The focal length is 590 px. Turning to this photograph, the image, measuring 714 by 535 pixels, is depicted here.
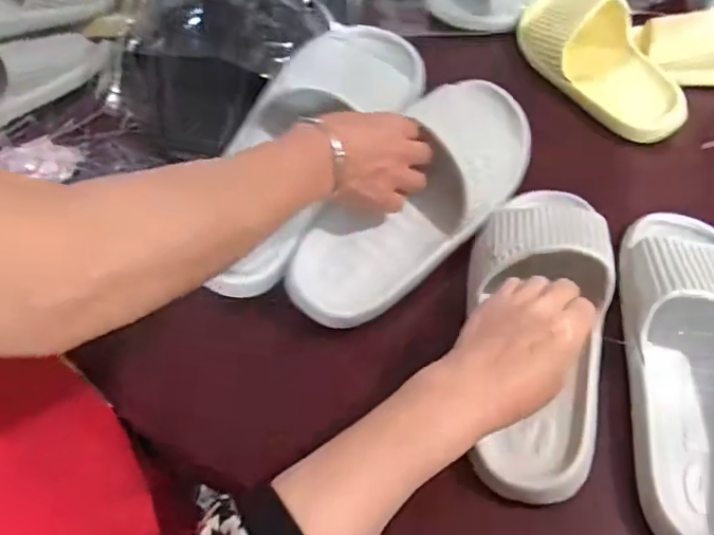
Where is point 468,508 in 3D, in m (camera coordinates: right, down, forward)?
(0.079, 0.169, 0.413)

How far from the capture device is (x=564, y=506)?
0.396 m

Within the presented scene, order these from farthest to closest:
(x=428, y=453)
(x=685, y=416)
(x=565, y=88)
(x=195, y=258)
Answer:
(x=565, y=88) > (x=685, y=416) > (x=428, y=453) > (x=195, y=258)

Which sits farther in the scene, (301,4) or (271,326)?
(301,4)

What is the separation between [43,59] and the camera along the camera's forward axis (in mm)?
682

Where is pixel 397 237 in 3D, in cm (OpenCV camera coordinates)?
(3.4, -2.5, 48.9)

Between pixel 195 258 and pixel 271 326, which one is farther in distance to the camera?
pixel 271 326

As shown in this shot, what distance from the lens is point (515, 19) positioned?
70.7 cm

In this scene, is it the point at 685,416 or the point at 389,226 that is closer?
the point at 685,416

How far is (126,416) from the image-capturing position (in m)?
0.458

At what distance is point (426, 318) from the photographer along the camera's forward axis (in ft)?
1.569

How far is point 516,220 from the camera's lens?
1.629 ft

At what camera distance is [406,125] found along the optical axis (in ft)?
1.512

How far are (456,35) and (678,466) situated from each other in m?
0.559

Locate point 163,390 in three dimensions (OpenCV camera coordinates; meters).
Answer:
(-0.144, 0.093, 0.467)

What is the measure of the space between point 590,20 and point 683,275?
32.4 cm

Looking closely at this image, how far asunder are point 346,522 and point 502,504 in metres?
0.138

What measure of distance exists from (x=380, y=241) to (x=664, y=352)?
0.235m

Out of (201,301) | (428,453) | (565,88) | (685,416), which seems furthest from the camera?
(565,88)

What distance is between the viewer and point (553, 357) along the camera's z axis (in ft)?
1.189

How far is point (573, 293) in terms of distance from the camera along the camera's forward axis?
0.402 metres

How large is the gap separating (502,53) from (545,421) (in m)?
0.461

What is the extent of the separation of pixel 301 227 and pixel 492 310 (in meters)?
0.176
